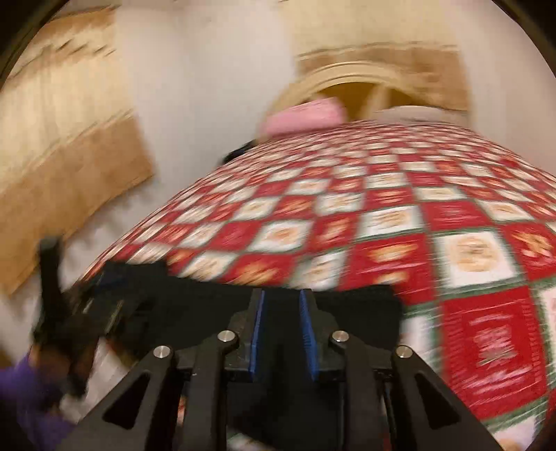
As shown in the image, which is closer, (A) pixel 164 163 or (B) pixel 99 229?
(B) pixel 99 229

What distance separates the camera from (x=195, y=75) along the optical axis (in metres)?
1.63

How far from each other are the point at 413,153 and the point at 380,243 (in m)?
0.46

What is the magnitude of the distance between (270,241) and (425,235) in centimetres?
21.1

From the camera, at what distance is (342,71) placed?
1.22 metres

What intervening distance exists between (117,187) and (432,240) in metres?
1.61

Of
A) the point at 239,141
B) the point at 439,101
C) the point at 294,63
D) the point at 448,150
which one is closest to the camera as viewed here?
the point at 448,150

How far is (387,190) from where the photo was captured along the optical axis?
33.6 cm

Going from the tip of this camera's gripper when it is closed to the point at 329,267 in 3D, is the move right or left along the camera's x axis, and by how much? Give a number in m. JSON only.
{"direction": "right", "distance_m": 0.052}

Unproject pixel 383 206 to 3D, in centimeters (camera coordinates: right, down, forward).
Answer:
(15.3, -4.8, 29.1)

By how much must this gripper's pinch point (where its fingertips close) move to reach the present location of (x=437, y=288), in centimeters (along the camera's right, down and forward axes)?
(12.5, 0.3, 0.6)

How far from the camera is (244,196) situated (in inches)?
20.57

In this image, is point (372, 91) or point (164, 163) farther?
point (164, 163)

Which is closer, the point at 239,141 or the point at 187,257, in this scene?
the point at 187,257

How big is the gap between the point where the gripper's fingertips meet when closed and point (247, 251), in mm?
192

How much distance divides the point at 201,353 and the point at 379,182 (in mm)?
415

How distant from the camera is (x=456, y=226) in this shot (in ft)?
0.61

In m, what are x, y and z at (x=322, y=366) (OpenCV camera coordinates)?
(0.014, 0.043, 0.062)

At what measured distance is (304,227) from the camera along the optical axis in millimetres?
325

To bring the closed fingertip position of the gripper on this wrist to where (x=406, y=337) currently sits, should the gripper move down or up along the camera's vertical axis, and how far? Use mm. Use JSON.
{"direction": "down", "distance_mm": 31}

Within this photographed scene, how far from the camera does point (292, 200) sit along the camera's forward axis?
0.42 meters

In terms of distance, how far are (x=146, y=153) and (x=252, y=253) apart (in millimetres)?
1521

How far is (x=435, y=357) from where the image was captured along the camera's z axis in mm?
95

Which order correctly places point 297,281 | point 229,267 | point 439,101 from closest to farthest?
point 297,281, point 229,267, point 439,101

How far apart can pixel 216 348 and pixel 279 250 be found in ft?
0.74

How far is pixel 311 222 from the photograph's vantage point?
0.33 m

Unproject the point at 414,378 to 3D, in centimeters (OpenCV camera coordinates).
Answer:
(4.5, 4.7, 5.0)
